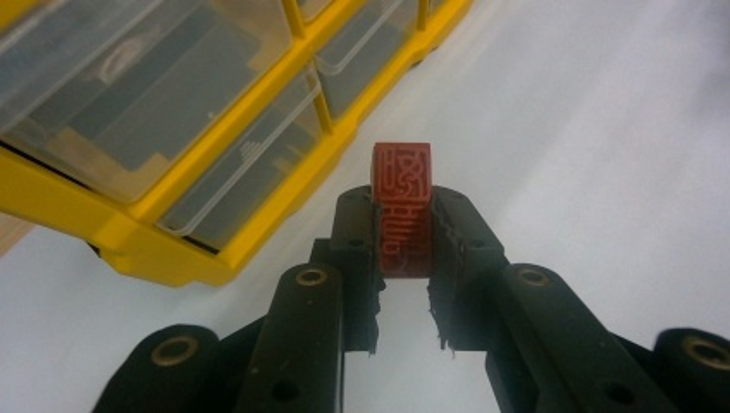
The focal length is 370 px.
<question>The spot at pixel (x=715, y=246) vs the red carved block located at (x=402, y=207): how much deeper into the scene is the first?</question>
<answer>0.150 meters.</answer>
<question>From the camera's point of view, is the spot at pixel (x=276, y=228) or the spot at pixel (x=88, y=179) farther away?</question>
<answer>The spot at pixel (x=276, y=228).</answer>
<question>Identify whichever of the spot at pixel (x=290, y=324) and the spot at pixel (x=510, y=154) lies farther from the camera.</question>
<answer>The spot at pixel (x=510, y=154).</answer>
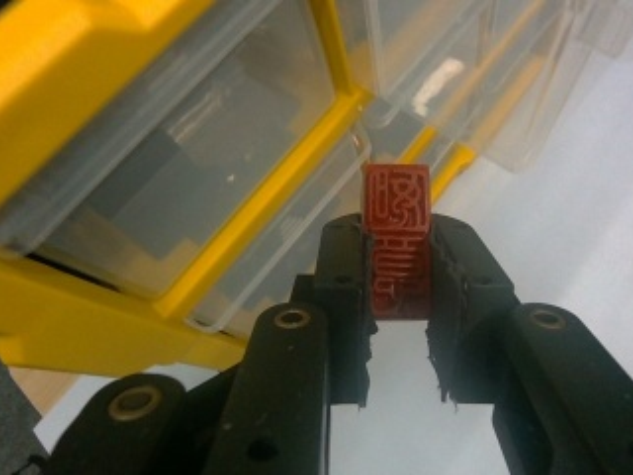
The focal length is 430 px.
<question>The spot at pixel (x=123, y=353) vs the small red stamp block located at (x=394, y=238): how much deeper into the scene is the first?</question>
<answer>0.055 meters.</answer>
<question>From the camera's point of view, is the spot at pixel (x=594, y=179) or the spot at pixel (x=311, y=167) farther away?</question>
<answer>The spot at pixel (x=594, y=179).</answer>
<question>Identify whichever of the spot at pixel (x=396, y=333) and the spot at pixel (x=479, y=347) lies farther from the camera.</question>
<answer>The spot at pixel (x=396, y=333).</answer>
